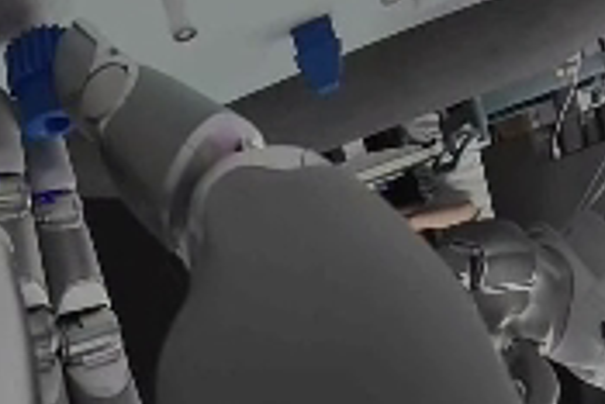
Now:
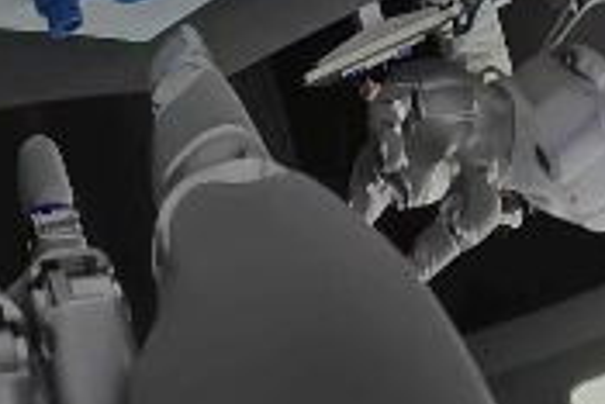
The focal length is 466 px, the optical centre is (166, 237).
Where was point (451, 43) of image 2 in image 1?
[431, 180]
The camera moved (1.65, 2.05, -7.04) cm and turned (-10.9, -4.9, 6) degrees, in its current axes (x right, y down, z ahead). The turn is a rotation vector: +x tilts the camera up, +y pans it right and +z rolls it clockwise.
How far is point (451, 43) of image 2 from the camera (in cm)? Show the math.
Match in image 1: (431, 180)
Lens distortion: too large to triangulate
Depth by eye: about 142.7 cm
